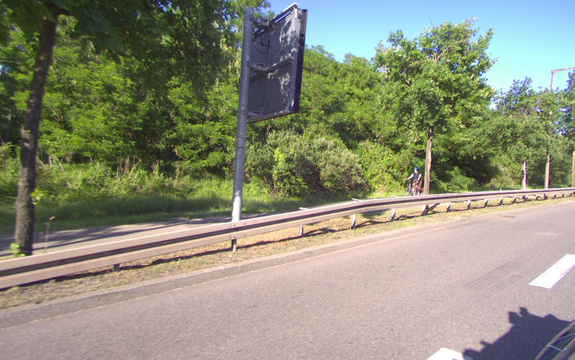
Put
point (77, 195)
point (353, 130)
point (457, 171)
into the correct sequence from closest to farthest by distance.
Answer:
point (77, 195)
point (353, 130)
point (457, 171)

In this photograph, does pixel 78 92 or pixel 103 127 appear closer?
pixel 103 127

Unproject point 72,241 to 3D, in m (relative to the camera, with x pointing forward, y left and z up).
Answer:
(6.50, 4.11, -1.12)

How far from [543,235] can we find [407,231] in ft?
11.3

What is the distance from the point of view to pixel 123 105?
42.6 feet

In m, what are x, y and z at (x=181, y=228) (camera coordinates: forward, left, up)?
(8.21, 2.55, -1.11)

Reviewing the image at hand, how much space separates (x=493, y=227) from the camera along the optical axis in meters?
10.3

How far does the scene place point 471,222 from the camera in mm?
11366

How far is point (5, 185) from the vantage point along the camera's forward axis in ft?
36.4

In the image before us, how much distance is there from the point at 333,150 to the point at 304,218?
9.56m

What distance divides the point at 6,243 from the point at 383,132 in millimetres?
20786

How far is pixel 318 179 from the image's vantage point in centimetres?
1712

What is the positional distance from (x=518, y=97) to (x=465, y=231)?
15219 millimetres

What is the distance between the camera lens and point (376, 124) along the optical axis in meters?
23.3

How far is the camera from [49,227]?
7.70 metres

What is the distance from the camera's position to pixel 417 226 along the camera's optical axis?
9450mm

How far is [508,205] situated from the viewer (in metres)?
16.2

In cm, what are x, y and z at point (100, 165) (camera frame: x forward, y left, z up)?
(1339, 738, 55)

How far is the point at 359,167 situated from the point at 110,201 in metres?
12.8

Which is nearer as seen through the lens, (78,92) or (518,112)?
(78,92)

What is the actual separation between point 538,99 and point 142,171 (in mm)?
22917

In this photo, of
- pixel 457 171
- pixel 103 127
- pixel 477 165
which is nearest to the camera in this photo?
pixel 103 127

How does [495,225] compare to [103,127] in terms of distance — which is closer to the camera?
[495,225]
